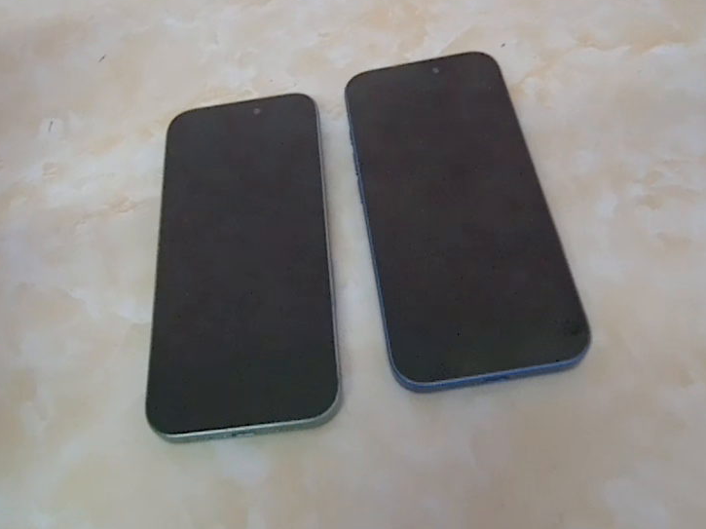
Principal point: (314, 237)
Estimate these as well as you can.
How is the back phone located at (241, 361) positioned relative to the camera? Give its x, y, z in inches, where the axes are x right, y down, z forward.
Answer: (-1.1, 1.5, 9.4)
